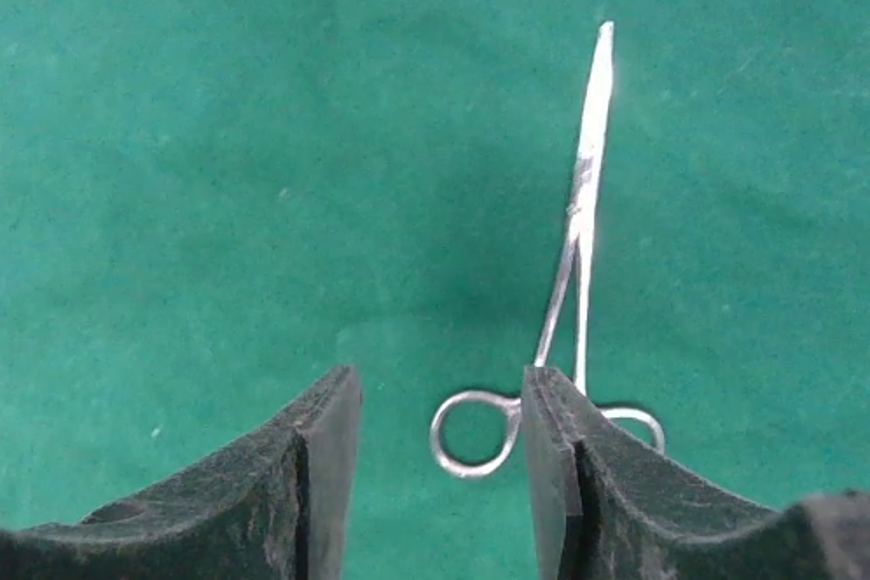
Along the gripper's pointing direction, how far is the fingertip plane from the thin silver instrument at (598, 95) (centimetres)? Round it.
6

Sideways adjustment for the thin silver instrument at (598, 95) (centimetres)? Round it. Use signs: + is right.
+4

